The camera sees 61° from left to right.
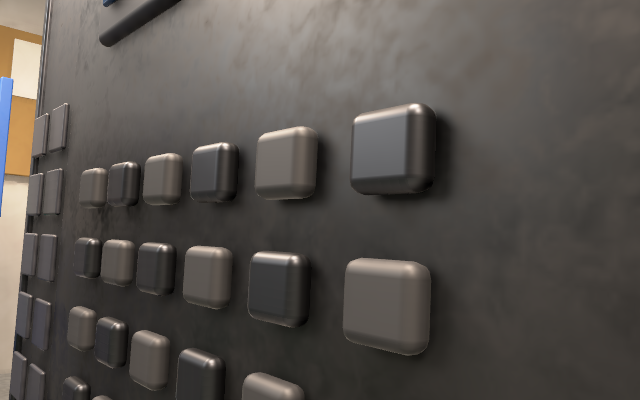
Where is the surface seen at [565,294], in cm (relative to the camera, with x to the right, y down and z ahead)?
(17.3, 6.7, 38.3)

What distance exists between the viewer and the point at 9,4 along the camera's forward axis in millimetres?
5334

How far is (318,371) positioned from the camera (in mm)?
569

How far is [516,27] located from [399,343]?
0.273 meters

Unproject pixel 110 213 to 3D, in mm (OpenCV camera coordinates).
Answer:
(-407, 26, 1059)

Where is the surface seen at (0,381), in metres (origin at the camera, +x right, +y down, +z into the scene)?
(-2.901, 1.648, 4.944)

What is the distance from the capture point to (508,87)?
0.432 meters

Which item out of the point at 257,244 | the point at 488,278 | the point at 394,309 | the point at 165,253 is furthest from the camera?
the point at 165,253

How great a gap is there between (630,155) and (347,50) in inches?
12.22

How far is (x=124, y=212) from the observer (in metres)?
1.006

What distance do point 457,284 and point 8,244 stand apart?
575.8cm

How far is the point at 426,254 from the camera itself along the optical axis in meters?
0.478

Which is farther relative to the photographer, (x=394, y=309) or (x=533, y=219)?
(x=394, y=309)

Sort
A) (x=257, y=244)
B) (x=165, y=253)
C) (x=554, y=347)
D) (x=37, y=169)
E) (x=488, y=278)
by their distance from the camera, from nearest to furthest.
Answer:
(x=554, y=347)
(x=488, y=278)
(x=257, y=244)
(x=165, y=253)
(x=37, y=169)

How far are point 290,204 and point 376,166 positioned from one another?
0.549ft

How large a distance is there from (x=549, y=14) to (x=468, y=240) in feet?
0.604

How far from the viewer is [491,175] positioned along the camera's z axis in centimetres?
43.6

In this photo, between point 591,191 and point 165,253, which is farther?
point 165,253

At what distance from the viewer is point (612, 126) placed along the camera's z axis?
1.213 feet

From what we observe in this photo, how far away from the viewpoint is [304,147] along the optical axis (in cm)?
58.7

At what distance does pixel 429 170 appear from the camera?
0.468 metres

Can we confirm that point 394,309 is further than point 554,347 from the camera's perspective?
Yes

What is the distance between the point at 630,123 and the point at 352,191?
26.3 cm
